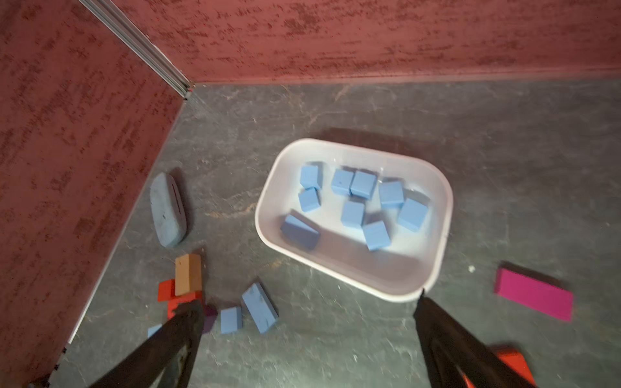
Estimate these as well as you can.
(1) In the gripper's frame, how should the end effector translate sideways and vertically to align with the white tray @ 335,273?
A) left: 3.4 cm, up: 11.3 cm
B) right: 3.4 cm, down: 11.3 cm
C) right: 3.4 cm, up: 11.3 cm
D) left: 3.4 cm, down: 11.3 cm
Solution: B
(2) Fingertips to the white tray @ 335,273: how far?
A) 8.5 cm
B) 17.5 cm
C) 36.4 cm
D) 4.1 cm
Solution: B
